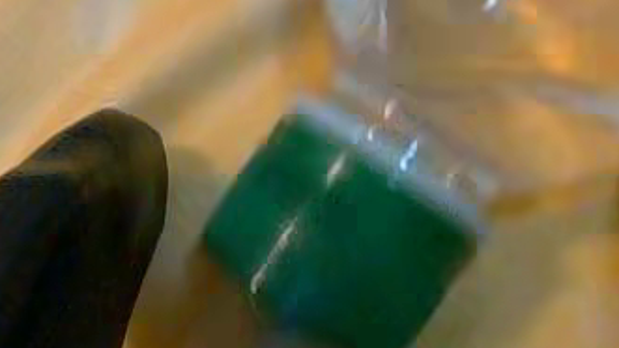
> The green cap width? Reply in plain English.
I'd say 2.9 cm.
